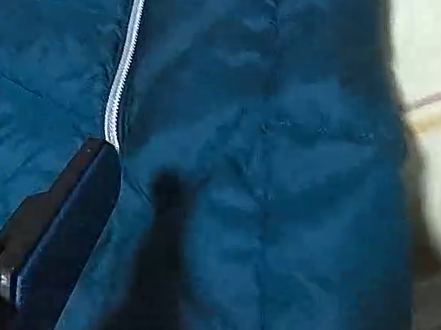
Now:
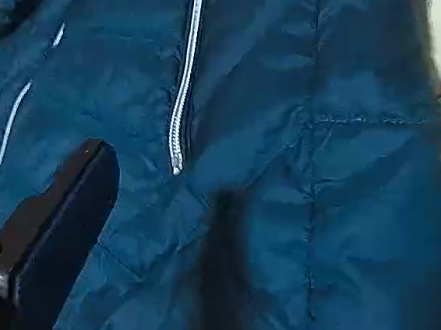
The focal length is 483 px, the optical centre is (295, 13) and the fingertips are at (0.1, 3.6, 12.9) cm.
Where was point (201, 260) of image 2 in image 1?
[138, 256]
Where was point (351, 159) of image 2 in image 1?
[309, 168]
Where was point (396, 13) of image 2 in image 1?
[359, 19]
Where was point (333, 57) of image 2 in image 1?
[292, 58]
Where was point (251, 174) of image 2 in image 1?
[197, 172]
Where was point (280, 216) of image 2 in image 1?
[230, 221]
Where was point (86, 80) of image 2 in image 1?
[18, 45]
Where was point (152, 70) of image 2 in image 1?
[90, 44]
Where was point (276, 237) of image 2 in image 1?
[226, 243]
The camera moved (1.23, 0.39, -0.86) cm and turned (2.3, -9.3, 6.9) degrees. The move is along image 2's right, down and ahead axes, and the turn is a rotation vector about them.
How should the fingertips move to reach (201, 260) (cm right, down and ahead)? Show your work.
In image 1: (138, 256)
Lens distortion: too large to triangulate
Depth ~ 12.0 cm
Right of the camera ~ -2.6 cm
Down from the camera ~ 6.9 cm
Offset = (right, down, depth) - fingertips = (-2.6, 6.9, 12.0) - (0.1, 3.6, 12.9) = (-2.7, 3.3, -0.9) cm
Between the fingers? no
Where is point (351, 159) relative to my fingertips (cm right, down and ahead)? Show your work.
In image 1: (309, 168)
Lens distortion: small
With the camera's turn undone = (309, 168) rotated by (-2.3, 9.3, -6.9) degrees = (410, 186)
Disparity in x = 410 - 351 = 59 px
Pixels from centre = 410 - 295 = 115 px
Depth = (focal length * move right - pixels from centre * move ahead) / disparity = (483 * 1.23 - 115 * (-0.86)) / 59 = (594.09 - (-98.9)) / 59 = 692.99 / 59 = 11.7 cm
Right of the camera ~ 1.4 cm
Down from the camera ~ 3.7 cm
Offset = (right, down, depth) - fingertips = (1.4, 3.7, 11.7) - (0.1, 3.6, 12.9) = (1.3, 0.1, -1.2) cm
Between the fingers? yes
